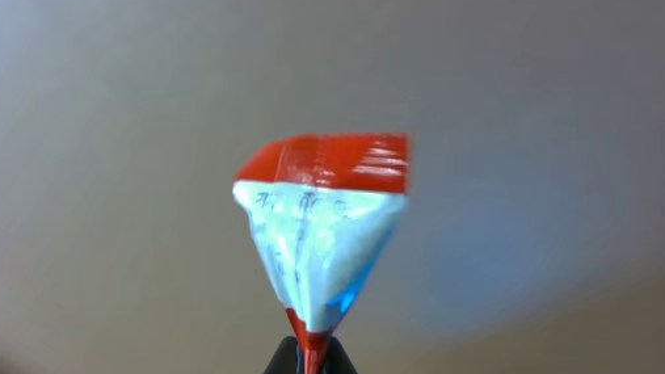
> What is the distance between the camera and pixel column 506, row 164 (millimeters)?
Approximately 146 mm.
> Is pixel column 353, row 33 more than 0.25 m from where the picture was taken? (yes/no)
no
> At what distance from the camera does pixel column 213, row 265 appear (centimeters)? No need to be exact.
I'd estimate 24 cm.
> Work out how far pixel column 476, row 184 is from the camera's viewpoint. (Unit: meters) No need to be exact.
About 0.15 m.
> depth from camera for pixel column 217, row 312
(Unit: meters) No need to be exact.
The depth is 0.26 m.
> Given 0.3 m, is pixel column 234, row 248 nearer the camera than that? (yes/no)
yes
